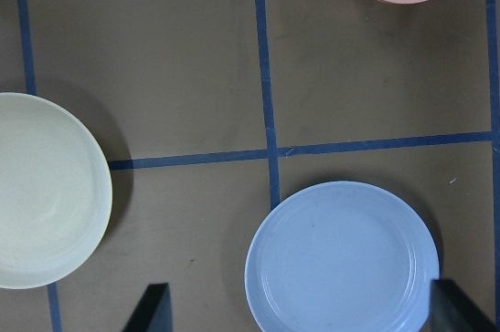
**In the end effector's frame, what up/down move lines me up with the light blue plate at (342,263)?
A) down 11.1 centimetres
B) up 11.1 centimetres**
A

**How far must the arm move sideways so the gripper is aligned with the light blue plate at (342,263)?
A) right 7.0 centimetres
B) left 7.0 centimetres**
A

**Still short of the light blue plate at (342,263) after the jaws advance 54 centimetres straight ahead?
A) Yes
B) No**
B

